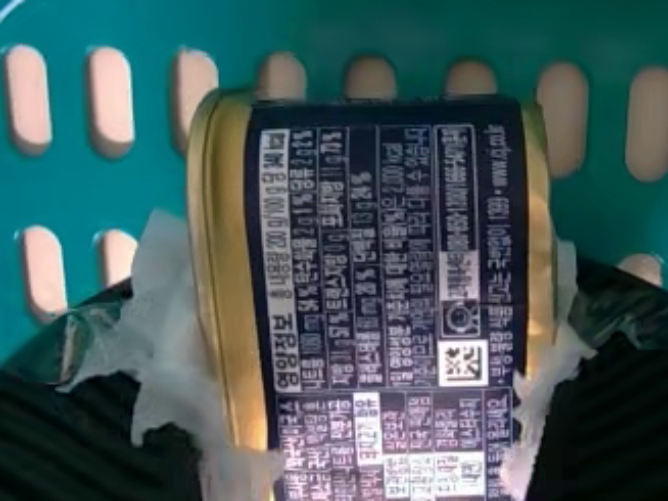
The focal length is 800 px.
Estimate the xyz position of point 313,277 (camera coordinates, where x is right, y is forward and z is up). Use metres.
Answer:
(-0.002, 0.107, -0.004)

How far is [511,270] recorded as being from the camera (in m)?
0.105

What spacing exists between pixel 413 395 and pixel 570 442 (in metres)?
0.026

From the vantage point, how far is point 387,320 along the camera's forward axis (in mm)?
107

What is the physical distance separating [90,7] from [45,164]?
0.107 ft

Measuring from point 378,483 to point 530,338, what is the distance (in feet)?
0.099

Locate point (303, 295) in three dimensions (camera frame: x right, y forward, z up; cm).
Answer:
(-0.4, 10.8, -0.6)

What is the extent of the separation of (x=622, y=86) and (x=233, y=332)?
9.0 centimetres

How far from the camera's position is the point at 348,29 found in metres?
0.155

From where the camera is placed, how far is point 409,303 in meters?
0.107

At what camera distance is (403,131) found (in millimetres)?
105

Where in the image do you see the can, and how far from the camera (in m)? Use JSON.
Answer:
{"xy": [385, 387], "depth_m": 0.109}

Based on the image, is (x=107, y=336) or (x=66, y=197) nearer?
(x=107, y=336)

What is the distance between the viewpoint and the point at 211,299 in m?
0.109

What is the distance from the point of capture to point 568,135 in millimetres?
153

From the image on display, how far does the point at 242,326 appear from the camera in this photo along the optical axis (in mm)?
109

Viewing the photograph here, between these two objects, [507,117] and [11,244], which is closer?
[507,117]
